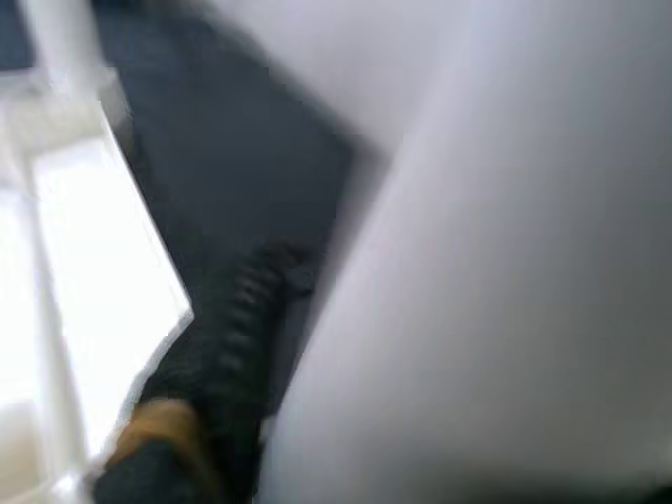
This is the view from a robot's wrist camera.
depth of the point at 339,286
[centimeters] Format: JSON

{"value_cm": 6.3}

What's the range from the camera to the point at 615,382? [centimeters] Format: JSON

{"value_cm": 5.2}

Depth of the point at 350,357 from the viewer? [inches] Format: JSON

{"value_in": 2.4}

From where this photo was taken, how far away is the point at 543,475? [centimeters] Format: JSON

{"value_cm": 6.1}

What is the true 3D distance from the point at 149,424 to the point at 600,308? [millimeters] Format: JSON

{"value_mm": 62}

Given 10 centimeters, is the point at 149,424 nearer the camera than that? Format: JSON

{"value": true}

